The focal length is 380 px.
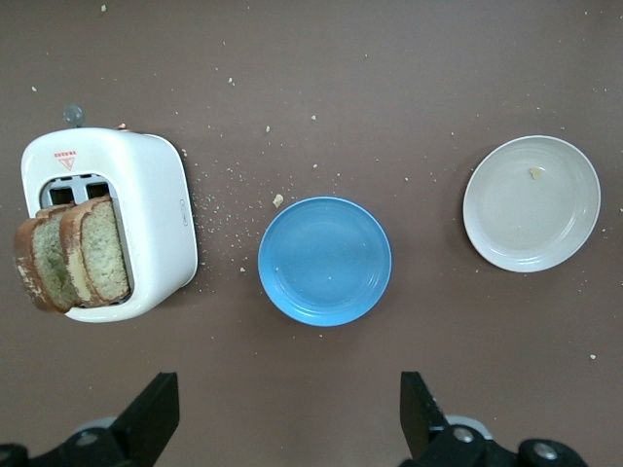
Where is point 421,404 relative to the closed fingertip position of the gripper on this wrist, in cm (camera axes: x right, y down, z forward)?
(4.5, -0.8, -4.3)

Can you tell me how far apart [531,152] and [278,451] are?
0.626 metres

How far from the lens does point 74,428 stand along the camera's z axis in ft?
2.102

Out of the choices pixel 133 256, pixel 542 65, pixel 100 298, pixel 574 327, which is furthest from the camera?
pixel 574 327

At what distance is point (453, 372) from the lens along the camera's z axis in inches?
24.10

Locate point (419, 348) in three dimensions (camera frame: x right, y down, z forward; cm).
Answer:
(16.8, 17.9, 60.6)

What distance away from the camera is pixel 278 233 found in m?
0.562

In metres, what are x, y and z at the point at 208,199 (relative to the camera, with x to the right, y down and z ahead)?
(-0.160, -0.057, 0.569)

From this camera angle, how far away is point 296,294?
1.923ft

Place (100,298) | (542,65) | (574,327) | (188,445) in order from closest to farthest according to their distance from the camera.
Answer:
(100,298) < (542,65) < (574,327) < (188,445)

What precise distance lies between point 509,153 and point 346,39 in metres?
0.285

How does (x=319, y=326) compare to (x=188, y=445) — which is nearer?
(x=319, y=326)

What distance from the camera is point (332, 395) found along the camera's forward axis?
62.3 cm

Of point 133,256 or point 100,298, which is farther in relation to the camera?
point 133,256

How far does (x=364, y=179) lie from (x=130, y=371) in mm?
491

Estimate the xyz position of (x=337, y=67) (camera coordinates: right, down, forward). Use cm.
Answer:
(3.2, -24.2, 53.4)

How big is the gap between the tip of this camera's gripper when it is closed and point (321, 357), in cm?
46.7

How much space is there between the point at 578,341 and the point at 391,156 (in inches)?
16.67

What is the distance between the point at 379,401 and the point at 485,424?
0.184m

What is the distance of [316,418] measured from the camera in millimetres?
631

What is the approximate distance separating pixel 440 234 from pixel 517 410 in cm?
32.9

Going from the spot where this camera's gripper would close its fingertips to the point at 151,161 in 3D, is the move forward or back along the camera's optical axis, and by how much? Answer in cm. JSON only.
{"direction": "forward", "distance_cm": 29.1}

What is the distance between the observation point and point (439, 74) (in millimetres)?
533

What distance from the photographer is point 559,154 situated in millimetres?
540

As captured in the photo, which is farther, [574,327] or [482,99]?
[574,327]

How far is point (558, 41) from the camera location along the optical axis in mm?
523

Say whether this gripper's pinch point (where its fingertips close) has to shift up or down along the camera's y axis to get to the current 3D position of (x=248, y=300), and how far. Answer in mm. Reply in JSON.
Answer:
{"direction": "down", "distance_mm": 36}
